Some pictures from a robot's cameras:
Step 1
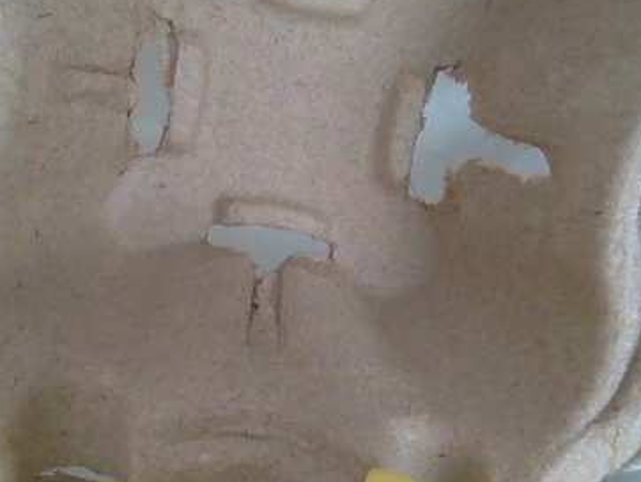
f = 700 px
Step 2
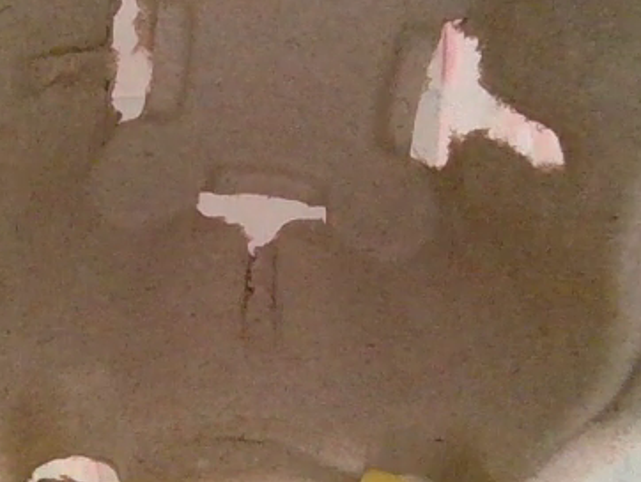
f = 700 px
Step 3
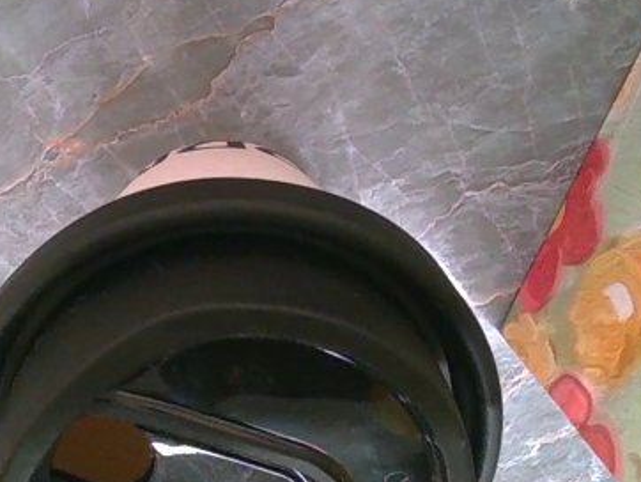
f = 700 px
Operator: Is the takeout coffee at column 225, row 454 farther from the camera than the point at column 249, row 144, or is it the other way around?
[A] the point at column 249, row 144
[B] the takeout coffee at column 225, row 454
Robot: [A]
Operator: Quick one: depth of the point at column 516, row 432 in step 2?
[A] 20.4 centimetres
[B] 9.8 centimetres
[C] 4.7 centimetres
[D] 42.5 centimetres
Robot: [B]
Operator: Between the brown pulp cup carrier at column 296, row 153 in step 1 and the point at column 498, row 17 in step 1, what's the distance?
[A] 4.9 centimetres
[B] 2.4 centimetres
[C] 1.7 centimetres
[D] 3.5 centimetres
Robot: [D]
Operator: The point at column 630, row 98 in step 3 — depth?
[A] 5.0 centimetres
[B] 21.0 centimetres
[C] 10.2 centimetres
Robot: [B]
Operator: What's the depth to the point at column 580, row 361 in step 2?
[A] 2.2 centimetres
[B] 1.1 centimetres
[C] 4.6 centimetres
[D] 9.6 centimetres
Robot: [D]
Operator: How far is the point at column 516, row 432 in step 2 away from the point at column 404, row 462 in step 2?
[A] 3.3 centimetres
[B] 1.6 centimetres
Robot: [B]
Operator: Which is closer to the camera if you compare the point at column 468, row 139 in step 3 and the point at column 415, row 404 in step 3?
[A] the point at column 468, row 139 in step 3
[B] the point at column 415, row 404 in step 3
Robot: [B]
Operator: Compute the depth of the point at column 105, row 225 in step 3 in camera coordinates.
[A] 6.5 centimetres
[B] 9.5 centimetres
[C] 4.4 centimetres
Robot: [B]
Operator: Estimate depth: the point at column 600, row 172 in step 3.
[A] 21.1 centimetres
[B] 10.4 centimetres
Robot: [A]
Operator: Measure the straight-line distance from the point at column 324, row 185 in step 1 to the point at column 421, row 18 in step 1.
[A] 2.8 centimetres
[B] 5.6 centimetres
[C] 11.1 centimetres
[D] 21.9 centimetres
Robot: [A]
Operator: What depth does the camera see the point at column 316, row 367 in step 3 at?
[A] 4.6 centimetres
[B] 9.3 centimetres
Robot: [B]
